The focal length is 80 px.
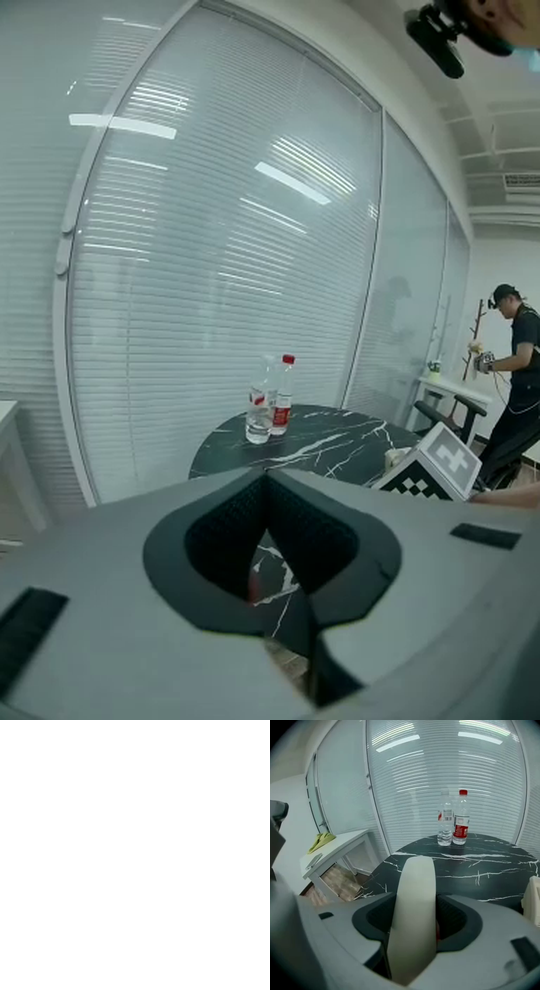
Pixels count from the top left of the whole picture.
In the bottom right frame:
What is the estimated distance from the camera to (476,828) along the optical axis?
1.229ft

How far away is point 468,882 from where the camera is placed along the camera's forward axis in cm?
15.6

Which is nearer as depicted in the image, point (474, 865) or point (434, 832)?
point (474, 865)

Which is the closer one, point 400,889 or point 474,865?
point 400,889

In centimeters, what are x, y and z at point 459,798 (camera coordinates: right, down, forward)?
(20.0, -21.5, 21.8)

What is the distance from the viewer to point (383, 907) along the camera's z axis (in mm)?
80

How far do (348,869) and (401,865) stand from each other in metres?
1.762

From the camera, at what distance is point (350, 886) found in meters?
1.151

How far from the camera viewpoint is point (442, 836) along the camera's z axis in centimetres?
30.1

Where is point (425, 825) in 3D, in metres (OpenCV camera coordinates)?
(0.141, -0.203, 0.514)

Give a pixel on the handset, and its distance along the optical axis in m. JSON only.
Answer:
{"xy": [416, 894], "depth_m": 0.100}

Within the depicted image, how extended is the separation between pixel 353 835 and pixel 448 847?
0.719m

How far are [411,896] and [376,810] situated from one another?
0.642 metres

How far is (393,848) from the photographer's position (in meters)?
0.761

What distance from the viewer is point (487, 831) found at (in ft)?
1.136

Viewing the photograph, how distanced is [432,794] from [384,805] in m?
0.358

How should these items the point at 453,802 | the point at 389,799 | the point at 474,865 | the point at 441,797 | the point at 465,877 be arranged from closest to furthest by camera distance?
the point at 465,877 < the point at 474,865 < the point at 441,797 < the point at 453,802 < the point at 389,799

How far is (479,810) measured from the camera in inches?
12.10
